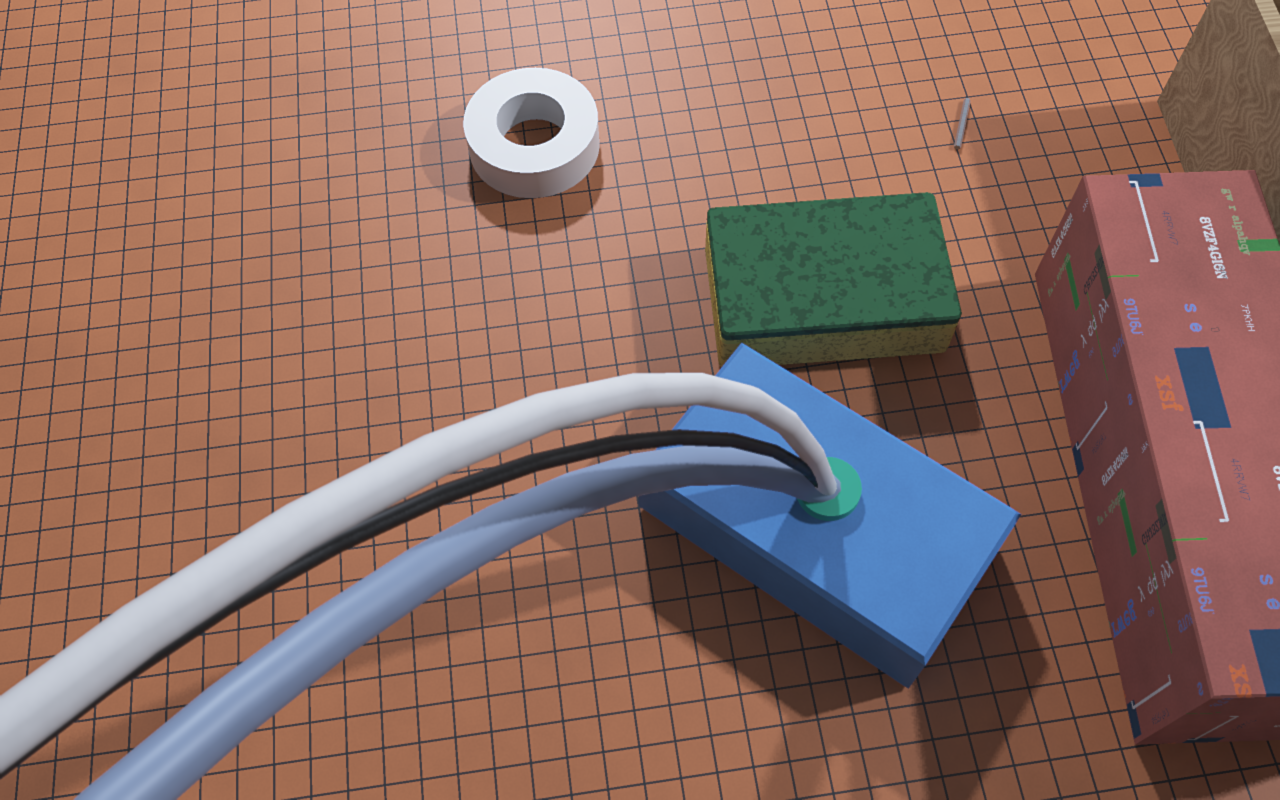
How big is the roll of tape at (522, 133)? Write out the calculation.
Physical size ≈ 6.1 cm
Edge pixels: (466, 137), (598, 128)
Apparent size = √((598 - 466)² + (137 - 128)²) = 132 px
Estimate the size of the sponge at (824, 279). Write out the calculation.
Physical size ≈ 10.1 cm
Edge pixels: (710, 288), (951, 271)
Apparent size = √((951 - 710)² + (288 - 271)²) = 242 px
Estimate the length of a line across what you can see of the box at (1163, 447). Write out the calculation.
Physical size ≈ 21.6 cm
Edge pixels: (1154, 173), (1173, 742)
Apparent size = √((1173 - 1154)² + (742 - 173)²) = 569 px
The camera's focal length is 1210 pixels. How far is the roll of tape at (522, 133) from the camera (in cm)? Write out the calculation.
Distance from the camera = focal length × physical size / apparent size = 1210 × 6.1 / 132 = 55.9 cm
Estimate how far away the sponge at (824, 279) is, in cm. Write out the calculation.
Distance from the camera = focal length × physical size / apparent size = 1210 × 10.1 / 242 = 50.5 cm
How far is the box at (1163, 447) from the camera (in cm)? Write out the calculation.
Distance from the camera = focal length × physical size / apparent size = 1210 × 21.6 / 569 = 45.9 cm
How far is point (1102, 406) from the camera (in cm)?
46.5
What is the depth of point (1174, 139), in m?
0.57
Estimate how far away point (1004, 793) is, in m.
0.44
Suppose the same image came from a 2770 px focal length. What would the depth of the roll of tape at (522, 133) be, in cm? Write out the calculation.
Distance from the camera = focal length × physical size / apparent size = 2770 × 6.1 / 132 = 128.0 cm
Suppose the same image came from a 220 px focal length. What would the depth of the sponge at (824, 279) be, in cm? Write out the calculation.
Distance from the camera = focal length × physical size / apparent size = 220 × 10.1 / 242 = 9.2 cm
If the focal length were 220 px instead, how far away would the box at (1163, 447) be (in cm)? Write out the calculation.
Distance from the camera = focal length × physical size / apparent size = 220 × 21.6 / 569 = 8.4 cm
